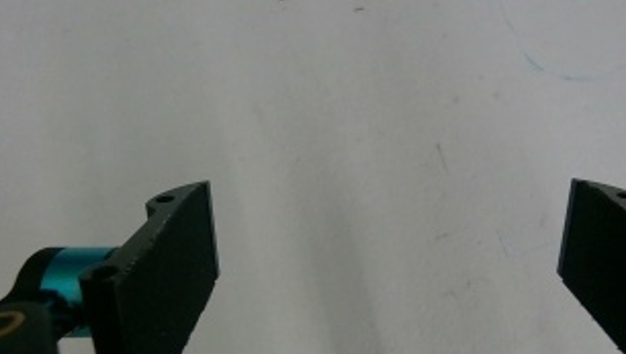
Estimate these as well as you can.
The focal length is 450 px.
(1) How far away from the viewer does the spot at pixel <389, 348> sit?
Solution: 8.1 inches
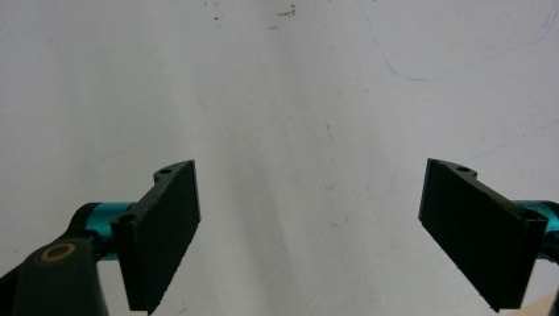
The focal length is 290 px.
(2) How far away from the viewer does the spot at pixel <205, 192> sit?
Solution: 7.7 inches
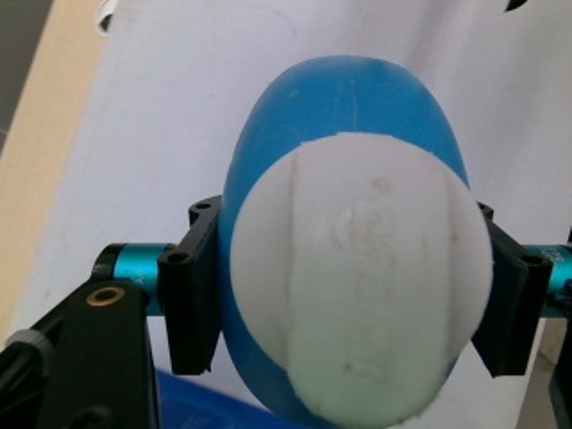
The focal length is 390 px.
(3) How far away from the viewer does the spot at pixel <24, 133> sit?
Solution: 18.0 inches
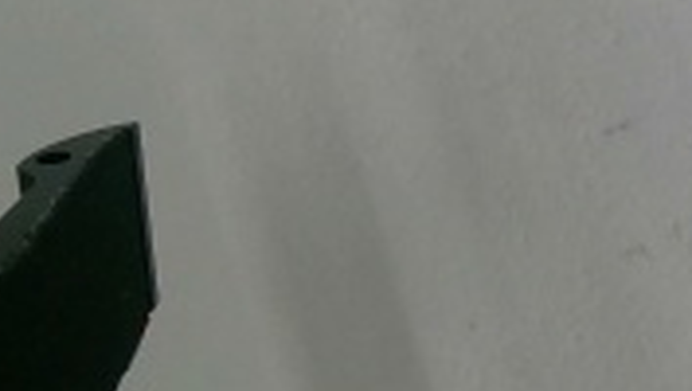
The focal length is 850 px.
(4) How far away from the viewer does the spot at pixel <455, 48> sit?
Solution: 7.3 inches
